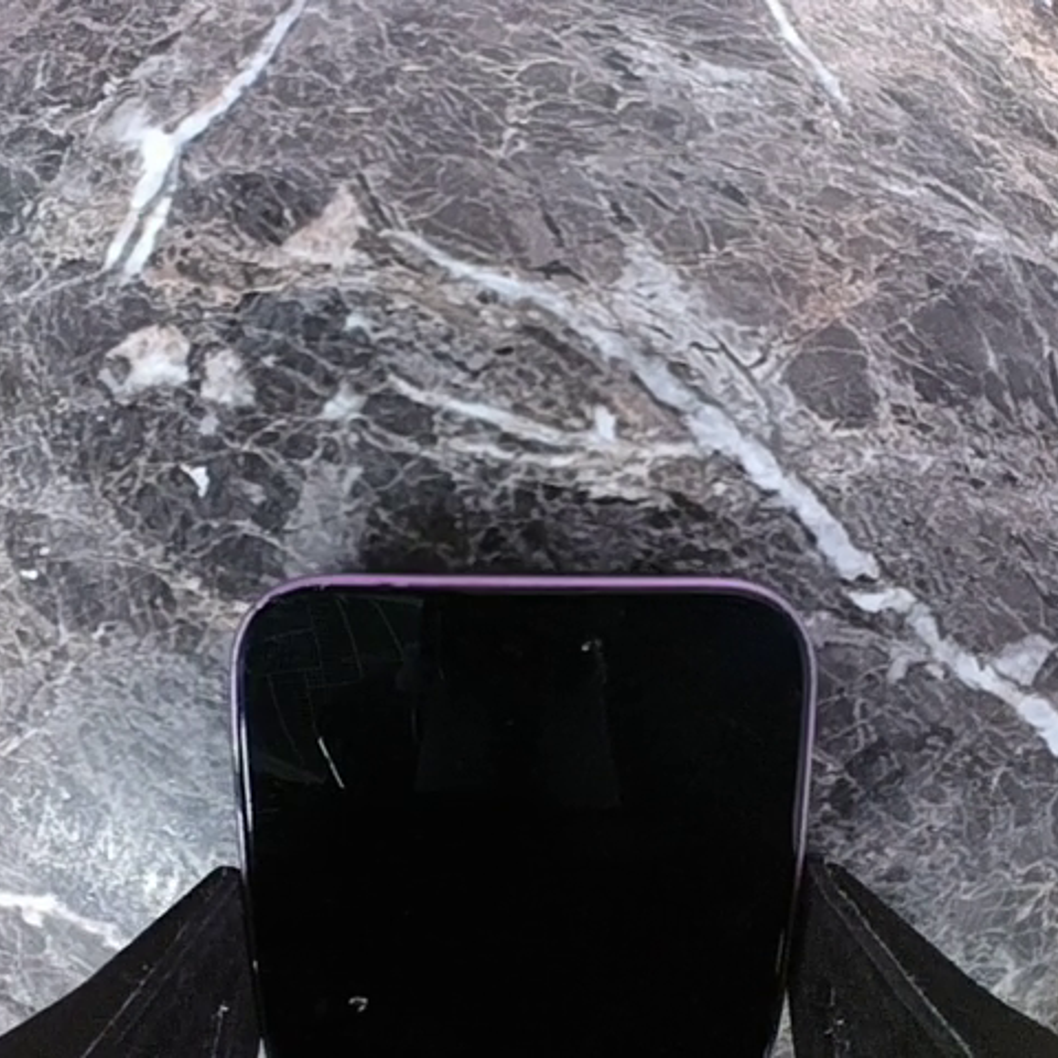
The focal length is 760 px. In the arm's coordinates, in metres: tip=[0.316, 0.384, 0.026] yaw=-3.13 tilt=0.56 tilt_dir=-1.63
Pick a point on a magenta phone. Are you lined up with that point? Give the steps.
Magenta phone: pixel (523, 792)
Spot straight below the gripper: (526, 915)
Offset right in the image ≈ -0.001 m
Offset up in the image ≈ 0.019 m
Image right, in the arm's axes = (cos(yaw), sin(yaw)) = (cos(-3.13), sin(-3.13)) = (-1.000, -0.012)
Image up, in the arm's axes = (-sin(yaw), cos(yaw)) = (0.012, -1.000)
Move = offset right · image right + offset up · image up = -0.001 · (-1.000, -0.012) + 0.019 · (0.012, -1.000) = (0.001, -0.019) m
Target = tip + move = (0.316, 0.384) + (0.001, -0.019) = (0.317, 0.365) m
Length of the move = √(0.001² + (-0.019)²) = 0.019 m
Lined up (within 0.02 m)? 0.019 < 0.02, so yes
